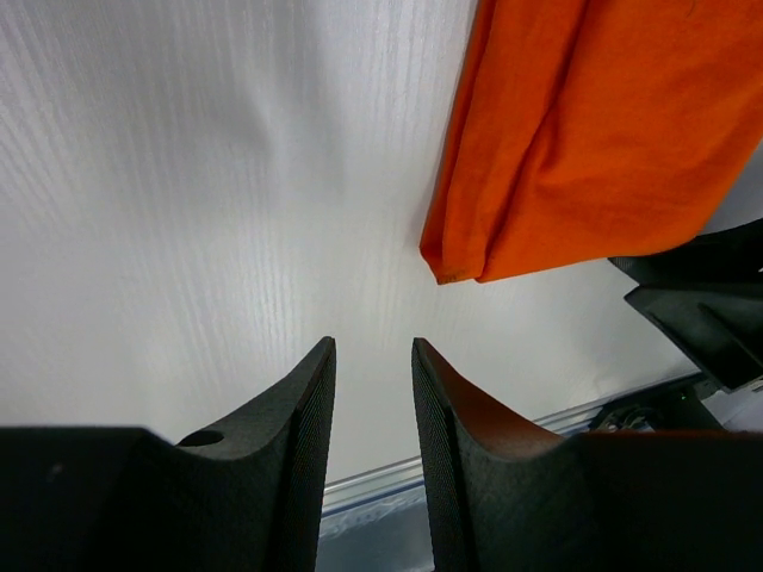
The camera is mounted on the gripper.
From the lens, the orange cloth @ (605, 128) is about 189 mm away.
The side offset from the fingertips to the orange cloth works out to 95 mm to the right.
